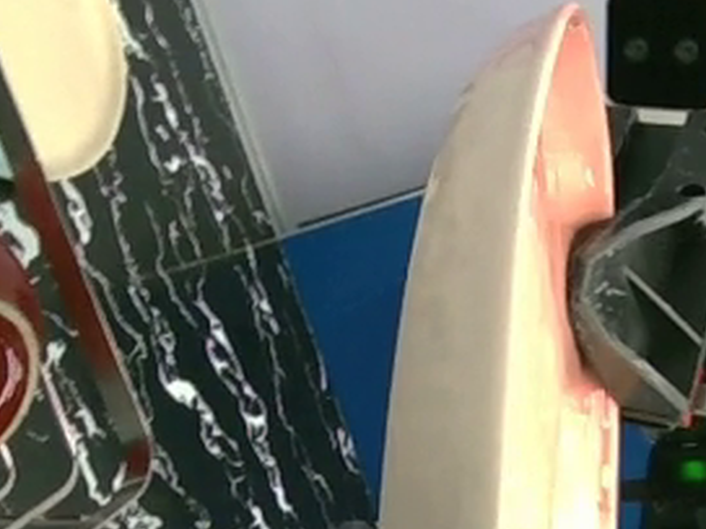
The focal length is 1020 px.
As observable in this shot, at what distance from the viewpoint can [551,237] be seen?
9.60 inches

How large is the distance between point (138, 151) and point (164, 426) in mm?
171

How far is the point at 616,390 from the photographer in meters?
0.278

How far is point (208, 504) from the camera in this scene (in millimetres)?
610

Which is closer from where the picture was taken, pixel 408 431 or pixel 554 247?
pixel 408 431

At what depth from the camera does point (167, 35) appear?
2.338ft

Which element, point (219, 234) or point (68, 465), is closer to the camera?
point (68, 465)

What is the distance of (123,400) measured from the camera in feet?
1.306

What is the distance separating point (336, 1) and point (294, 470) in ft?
1.190

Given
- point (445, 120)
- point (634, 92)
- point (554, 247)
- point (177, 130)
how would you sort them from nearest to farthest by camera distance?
point (554, 247), point (634, 92), point (177, 130), point (445, 120)

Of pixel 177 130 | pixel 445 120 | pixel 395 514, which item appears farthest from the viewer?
pixel 445 120

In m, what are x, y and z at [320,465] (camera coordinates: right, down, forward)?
(-0.024, 0.148, 0.739)

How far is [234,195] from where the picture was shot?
734 millimetres

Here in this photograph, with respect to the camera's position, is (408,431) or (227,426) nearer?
(408,431)

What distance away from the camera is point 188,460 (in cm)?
60.4

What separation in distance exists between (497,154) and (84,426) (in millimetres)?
447

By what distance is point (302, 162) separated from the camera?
0.855 m

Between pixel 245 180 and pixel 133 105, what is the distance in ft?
0.390

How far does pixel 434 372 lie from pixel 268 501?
0.569 meters

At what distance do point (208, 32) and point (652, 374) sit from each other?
0.624 meters

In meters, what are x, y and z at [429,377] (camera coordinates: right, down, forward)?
(0.009, 0.013, 0.118)

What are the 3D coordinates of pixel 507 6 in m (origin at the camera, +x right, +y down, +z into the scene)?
(0.115, -0.188, 0.771)

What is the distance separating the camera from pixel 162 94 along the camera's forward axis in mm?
689
